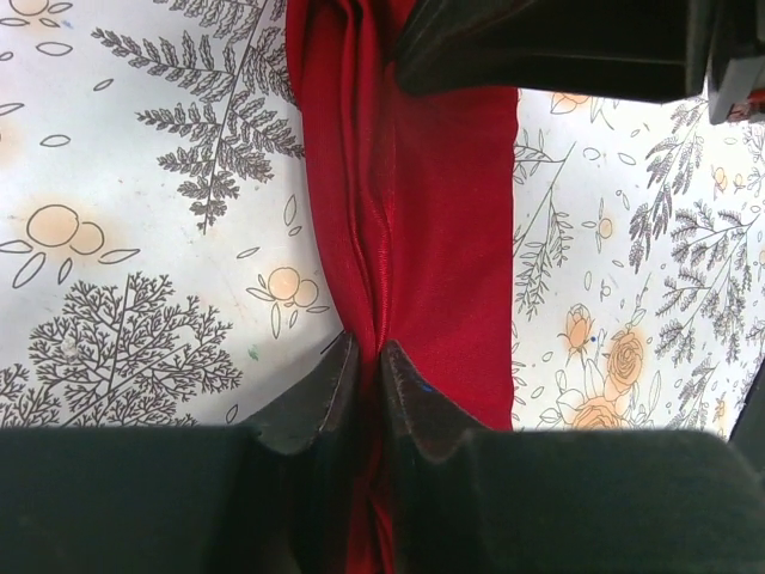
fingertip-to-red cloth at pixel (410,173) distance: 0.057 m
